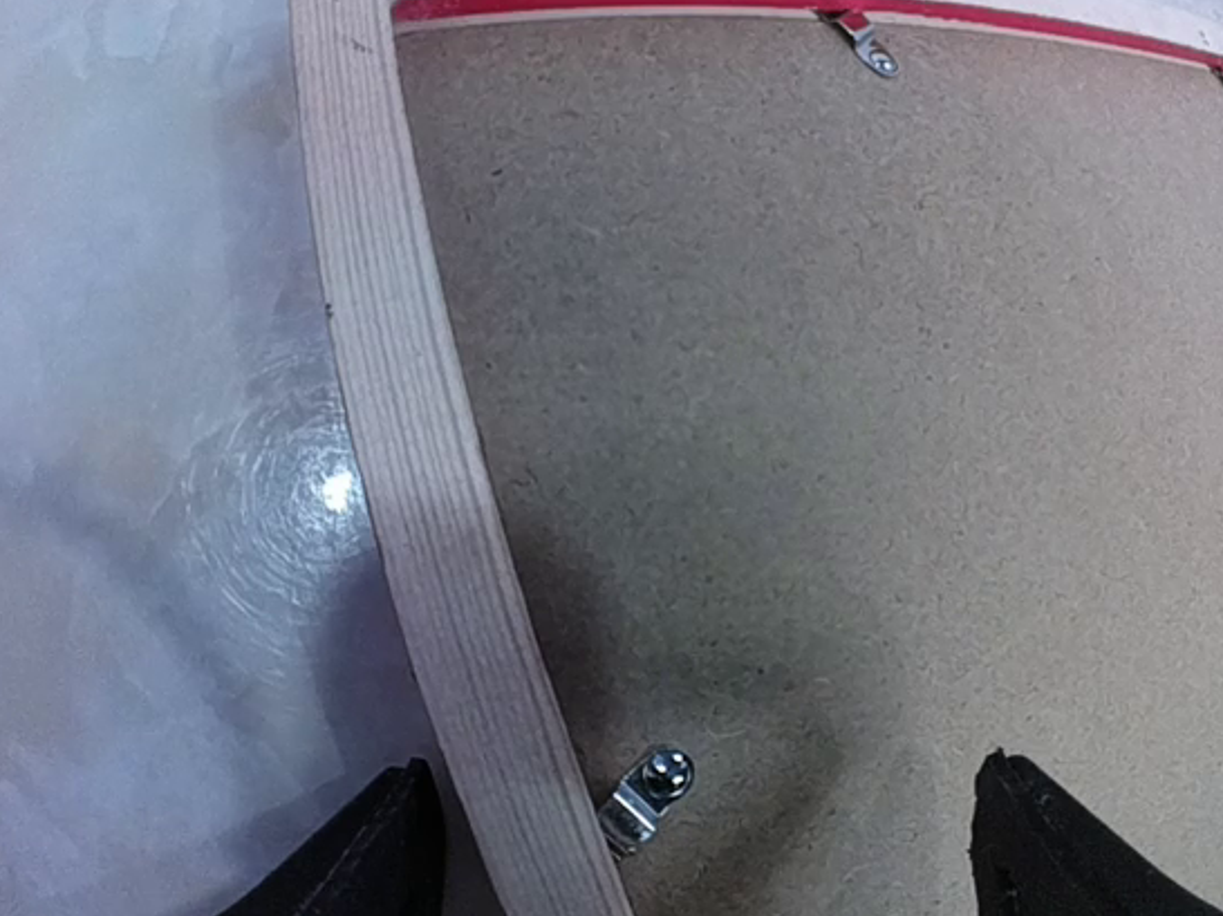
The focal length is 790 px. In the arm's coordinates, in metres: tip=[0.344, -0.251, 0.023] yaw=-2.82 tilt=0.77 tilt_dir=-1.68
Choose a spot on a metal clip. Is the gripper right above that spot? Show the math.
Metal clip: at (648, 798)
Going straight down, the gripper lands at: (688, 800)
Gap right in the image: about -0.006 m
Gap up in the image: about 0.001 m
Image right, in the arm's axes = (cos(yaw), sin(yaw)) = (cos(-2.82), sin(-2.82)) = (-0.949, -0.316)
Image up, in the arm's axes = (-sin(yaw), cos(yaw)) = (0.316, -0.949)
Move = gap right * image right + gap up * image up = -0.006 * (-0.949, -0.316) + 0.001 * (0.316, -0.949) = (0.006, 0.001) m
Target = tip + move = (0.344, -0.251) + (0.006, 0.001) = (0.350, -0.250) m
Length of the move = sqrt(0.006^2 + 0.001^2) = 0.006 m
Lined up (within 0.02 m)? 0.006 < 0.02, so yes
